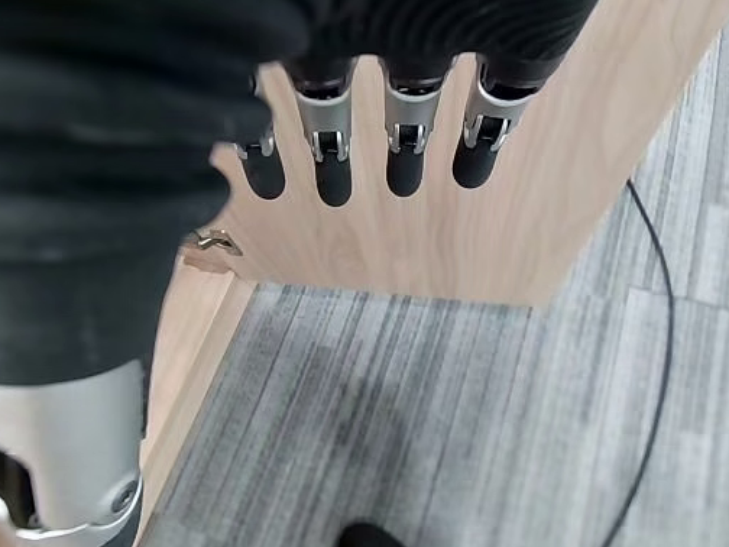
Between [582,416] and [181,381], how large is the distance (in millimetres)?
512

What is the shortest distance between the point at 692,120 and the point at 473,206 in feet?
1.772

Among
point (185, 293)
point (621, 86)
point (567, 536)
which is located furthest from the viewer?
point (185, 293)

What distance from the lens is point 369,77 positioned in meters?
0.289

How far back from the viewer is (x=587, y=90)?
0.929ft

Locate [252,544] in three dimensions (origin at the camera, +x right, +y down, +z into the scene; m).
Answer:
(-0.144, 0.349, 0.564)

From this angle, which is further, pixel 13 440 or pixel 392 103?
pixel 392 103

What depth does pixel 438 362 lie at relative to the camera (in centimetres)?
63.2

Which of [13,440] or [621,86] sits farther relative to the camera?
[621,86]

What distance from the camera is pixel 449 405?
24.05 inches

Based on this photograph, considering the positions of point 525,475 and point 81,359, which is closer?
point 81,359

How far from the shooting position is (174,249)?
5.9 cm

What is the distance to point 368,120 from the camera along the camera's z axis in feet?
1.062

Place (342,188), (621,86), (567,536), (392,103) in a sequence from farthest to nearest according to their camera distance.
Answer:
(567,536) → (621,86) → (342,188) → (392,103)

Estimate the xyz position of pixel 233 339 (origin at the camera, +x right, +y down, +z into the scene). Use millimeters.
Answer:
(-197, 99, 666)

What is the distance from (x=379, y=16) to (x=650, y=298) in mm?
688

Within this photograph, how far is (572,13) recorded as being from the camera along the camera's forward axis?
3.02 inches

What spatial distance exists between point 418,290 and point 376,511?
0.933 ft

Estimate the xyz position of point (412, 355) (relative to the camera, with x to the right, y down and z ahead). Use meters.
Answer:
(0.066, 0.114, 0.638)

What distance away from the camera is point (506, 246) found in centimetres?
46.8

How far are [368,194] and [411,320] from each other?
283 mm

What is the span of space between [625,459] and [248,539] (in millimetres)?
476

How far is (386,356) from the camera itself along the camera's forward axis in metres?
0.640
